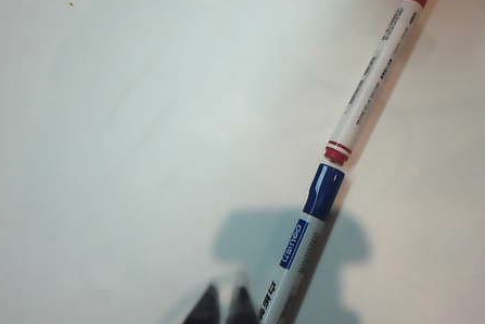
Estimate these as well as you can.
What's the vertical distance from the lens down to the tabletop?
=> 30.2 cm.
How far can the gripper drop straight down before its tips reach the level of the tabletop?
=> 20.3 cm.
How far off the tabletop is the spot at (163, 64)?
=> 0.0 cm.
